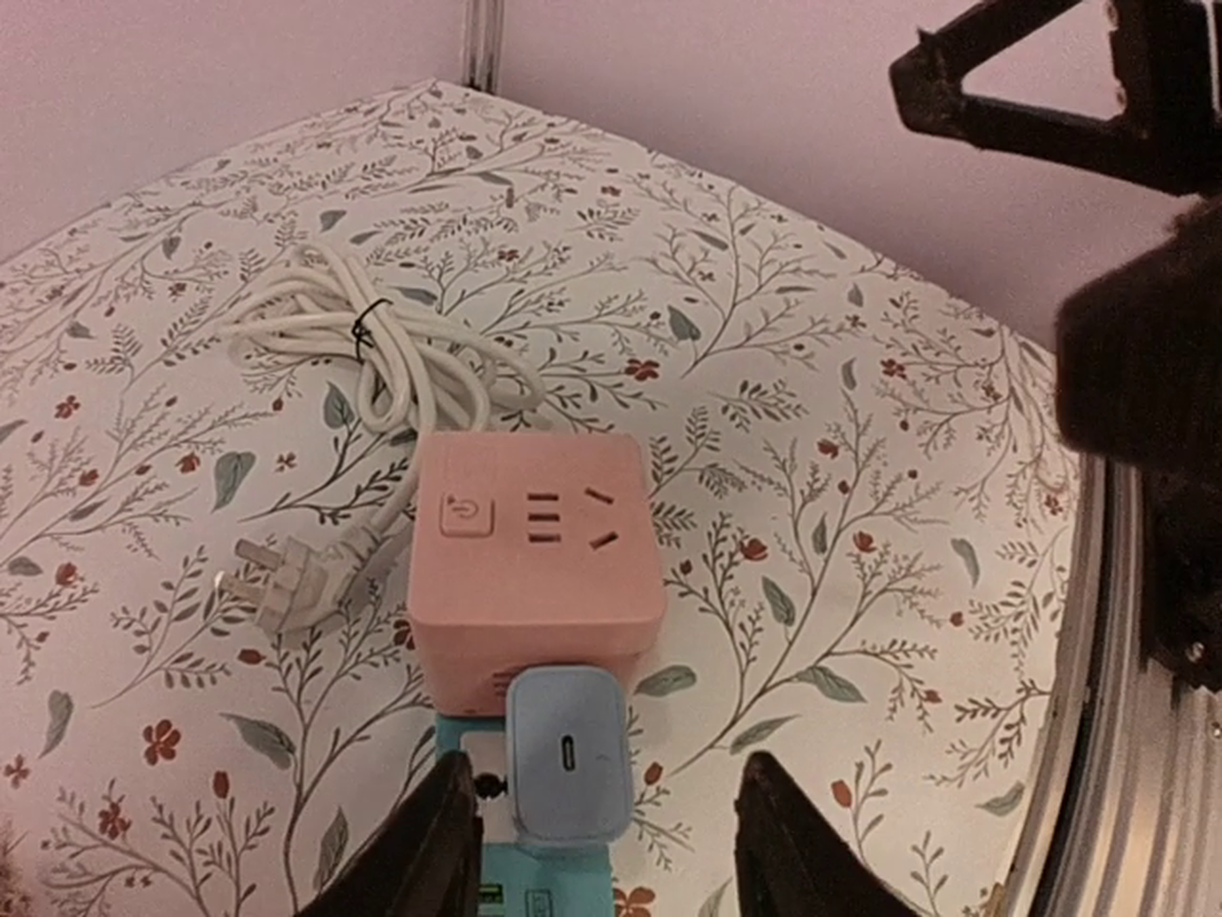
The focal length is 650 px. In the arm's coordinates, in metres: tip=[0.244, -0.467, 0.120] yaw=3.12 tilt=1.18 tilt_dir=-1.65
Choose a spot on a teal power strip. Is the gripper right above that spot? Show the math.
Teal power strip: at (524, 883)
Going straight down, the gripper lands at: (579, 828)
Gap right in the image ~ -0.010 m
Gap up in the image ~ -0.009 m
Image right, in the arm's axes = (cos(yaw), sin(yaw)) = (cos(3.12), sin(3.12)) = (-1.000, 0.022)
Image up, in the arm's axes = (-sin(yaw), cos(yaw)) = (-0.022, -1.000)
Move = gap right * image right + gap up * image up = -0.010 * (-1.000, 0.022) + (-0.009) * (-0.022, -1.000) = (0.010, 0.009) m
New position = tip + move = (0.244, -0.467) + (0.010, 0.009) = (0.254, -0.458) m
Distance to move = sqrt(0.010**2 + 0.009**2) = 0.013 m
Lined up (within 0.02 m)? 0.013 < 0.02, so yes
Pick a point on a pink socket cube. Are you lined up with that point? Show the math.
Pink socket cube: at (537, 562)
Going straight down, the gripper lands at: (579, 828)
Gap right in the image ~ -0.012 m
Gap up in the image ~ 0.058 m
Image right, in the arm's axes = (cos(yaw), sin(yaw)) = (cos(3.12), sin(3.12)) = (-1.000, 0.022)
Image up, in the arm's axes = (-sin(yaw), cos(yaw)) = (-0.022, -1.000)
Move = gap right * image right + gap up * image up = -0.012 * (-1.000, 0.022) + 0.058 * (-0.022, -1.000) = (0.011, -0.058) m
New position = tip + move = (0.244, -0.467) + (0.011, -0.058) = (0.255, -0.525) m
Distance to move = sqrt(0.011**2 + (-0.058)**2) = 0.059 m
Lined up (within 0.02 m)? 0.059 >= 0.02, so no
